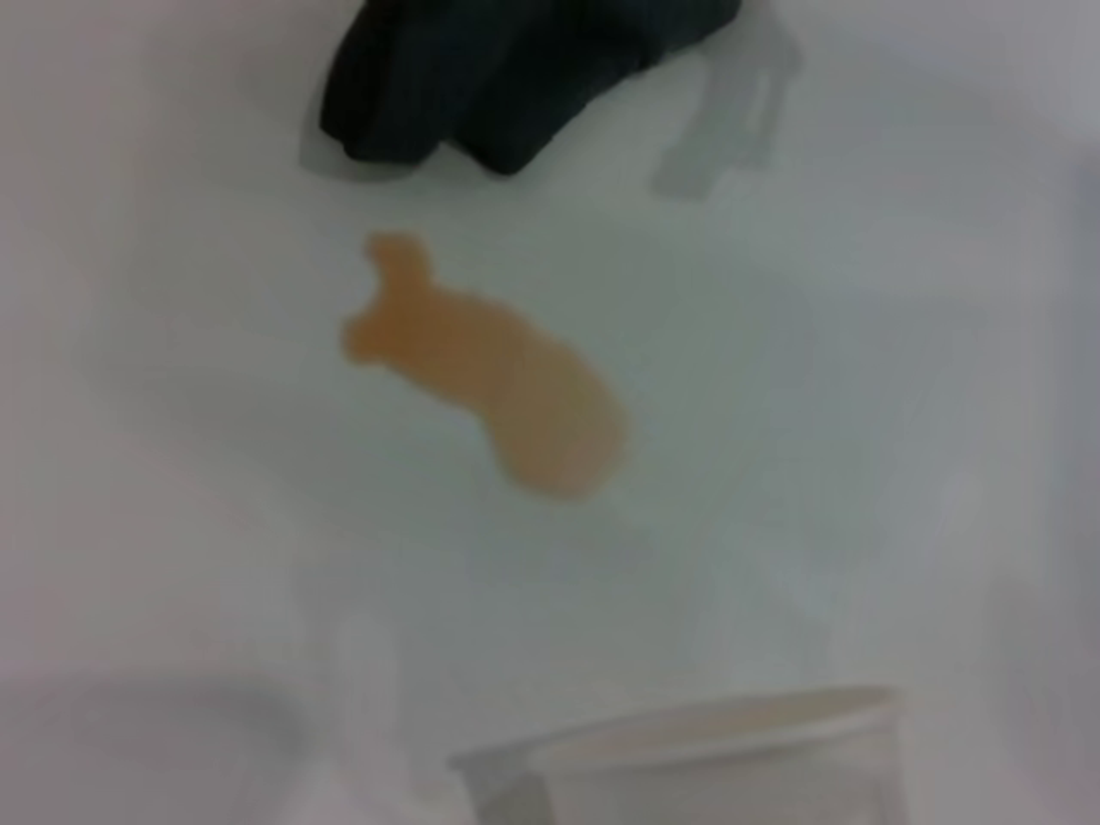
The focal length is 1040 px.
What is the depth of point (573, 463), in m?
0.264
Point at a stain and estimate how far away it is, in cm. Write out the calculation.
Pixel: (556, 421)
Edges: (378, 293), (616, 467)
Size in pixels = sqrt((616 - 378)^2 + (467 - 293)^2) = 295 px
Physical size: about 7.5 cm
Distance = focal length * physical size / size in pixels = 1040 * 7.5 / 295 = 26.4 cm
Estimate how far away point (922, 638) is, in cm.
27.0
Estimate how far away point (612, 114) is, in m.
0.310
